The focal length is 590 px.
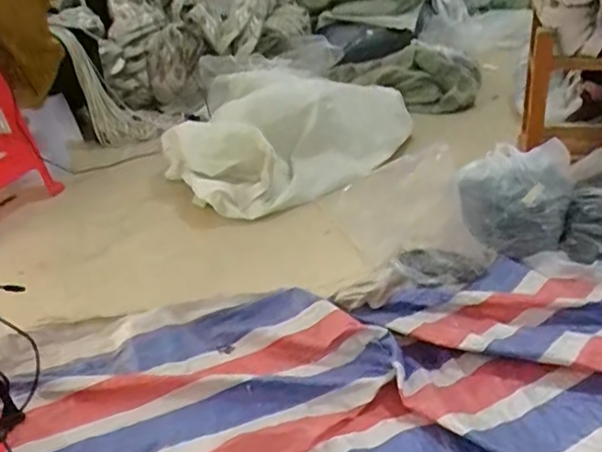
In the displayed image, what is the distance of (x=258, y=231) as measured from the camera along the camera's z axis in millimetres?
1452

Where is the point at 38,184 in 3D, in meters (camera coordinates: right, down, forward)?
(-0.733, -0.116, 1.651)

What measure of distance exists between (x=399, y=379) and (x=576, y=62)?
932 mm

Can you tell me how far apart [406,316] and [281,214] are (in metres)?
0.56

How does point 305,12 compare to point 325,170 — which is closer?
point 325,170

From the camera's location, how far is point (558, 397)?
91.6 centimetres

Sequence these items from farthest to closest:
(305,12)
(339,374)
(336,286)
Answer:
(305,12) > (336,286) > (339,374)

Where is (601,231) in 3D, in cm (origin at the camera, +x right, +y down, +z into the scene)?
(59.0, 1.2, 116.3)

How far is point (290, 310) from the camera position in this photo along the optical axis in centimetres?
111.1

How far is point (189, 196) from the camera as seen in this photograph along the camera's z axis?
158.7 cm

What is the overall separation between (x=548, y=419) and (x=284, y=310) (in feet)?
1.57

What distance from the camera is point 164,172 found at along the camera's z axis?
5.654ft

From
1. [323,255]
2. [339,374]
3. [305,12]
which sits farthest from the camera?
[305,12]

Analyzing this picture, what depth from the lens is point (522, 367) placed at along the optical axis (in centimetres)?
97.4

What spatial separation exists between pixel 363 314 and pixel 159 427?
1.280 ft

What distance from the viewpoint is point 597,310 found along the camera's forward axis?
106.3cm

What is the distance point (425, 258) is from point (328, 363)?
0.31 meters

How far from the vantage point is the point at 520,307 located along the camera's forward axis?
1.08 m

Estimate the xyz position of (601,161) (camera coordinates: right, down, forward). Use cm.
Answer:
(68.1, -14.7, 134.2)

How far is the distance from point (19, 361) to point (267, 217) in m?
0.65

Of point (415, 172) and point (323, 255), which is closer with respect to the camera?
point (415, 172)

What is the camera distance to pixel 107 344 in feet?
3.70

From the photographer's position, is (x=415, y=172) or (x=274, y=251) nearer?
(x=415, y=172)
